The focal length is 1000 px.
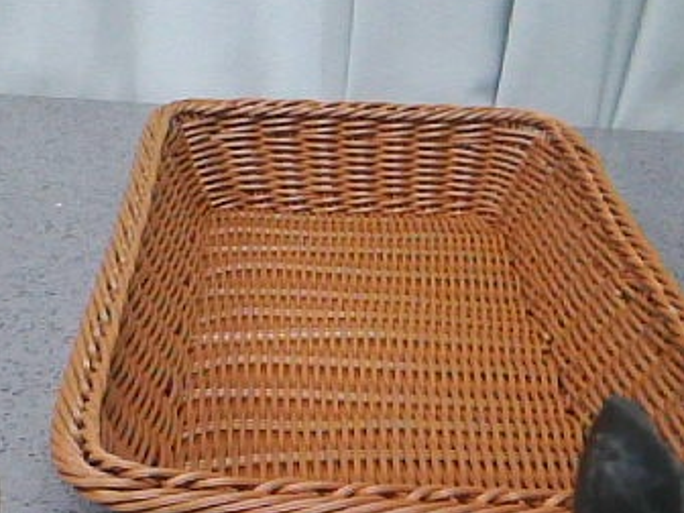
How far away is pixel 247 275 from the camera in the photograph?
20.43 inches

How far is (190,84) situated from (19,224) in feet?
0.767

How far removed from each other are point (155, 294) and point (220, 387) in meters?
0.051

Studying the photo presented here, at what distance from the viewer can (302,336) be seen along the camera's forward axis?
47.2 centimetres

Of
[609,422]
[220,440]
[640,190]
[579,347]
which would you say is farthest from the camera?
[640,190]

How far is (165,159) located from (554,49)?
34.7cm

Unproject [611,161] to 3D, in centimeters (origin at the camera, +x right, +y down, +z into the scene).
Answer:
(19.3, -6.7, 72.6)

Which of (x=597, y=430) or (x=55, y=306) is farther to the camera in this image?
(x=55, y=306)

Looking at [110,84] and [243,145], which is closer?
[243,145]

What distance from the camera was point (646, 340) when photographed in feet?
1.373

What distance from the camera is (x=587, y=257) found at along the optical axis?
1.590ft

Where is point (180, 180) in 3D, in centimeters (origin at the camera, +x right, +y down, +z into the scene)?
(-8.9, -4.2, 54.6)

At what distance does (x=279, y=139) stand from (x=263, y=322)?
0.465ft

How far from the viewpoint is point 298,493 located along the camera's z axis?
0.296 m

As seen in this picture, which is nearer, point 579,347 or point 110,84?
point 579,347

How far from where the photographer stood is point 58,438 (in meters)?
0.308

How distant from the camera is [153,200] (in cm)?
48.8

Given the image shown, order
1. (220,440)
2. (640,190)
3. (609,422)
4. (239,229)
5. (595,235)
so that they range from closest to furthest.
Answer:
(609,422)
(220,440)
(595,235)
(239,229)
(640,190)

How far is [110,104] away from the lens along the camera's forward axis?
2.461 ft

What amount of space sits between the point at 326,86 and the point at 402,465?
422mm

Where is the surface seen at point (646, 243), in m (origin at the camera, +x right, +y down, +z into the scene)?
(0.138, -0.006, 0.462)

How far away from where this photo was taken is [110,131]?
70.6 cm

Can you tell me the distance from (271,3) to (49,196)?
0.758 feet
